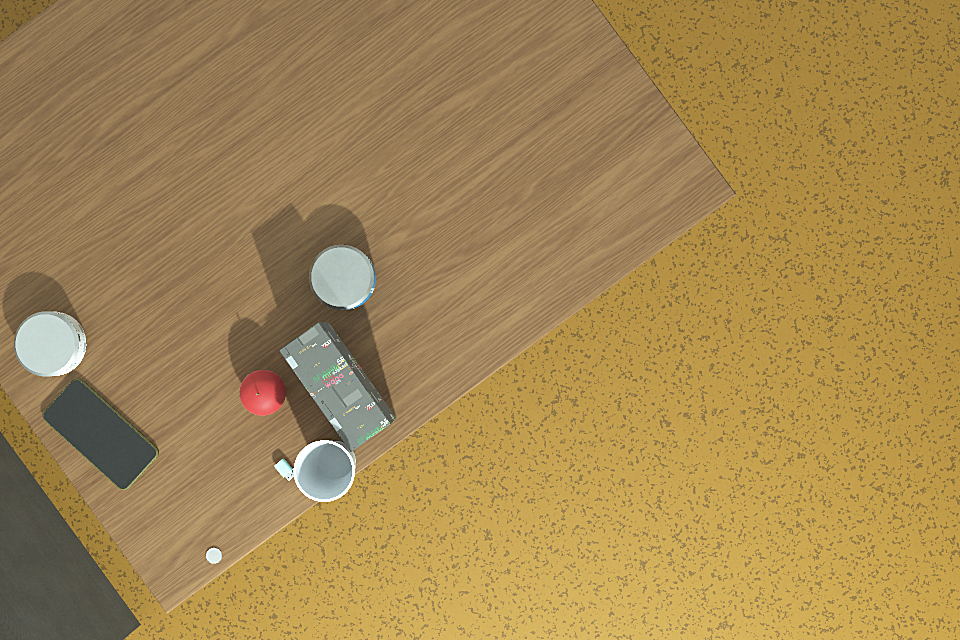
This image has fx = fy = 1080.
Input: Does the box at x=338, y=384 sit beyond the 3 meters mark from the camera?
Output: no
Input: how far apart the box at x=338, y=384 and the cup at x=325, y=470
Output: roughly 0.15 meters
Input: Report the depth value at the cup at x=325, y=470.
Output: roughly 1.43 meters
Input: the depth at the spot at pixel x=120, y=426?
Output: roughly 1.43 meters
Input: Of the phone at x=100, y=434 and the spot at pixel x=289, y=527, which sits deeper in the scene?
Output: the spot at pixel x=289, y=527
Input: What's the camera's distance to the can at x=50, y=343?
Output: roughly 1.40 meters
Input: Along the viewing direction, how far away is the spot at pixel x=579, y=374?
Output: roughly 2.05 meters
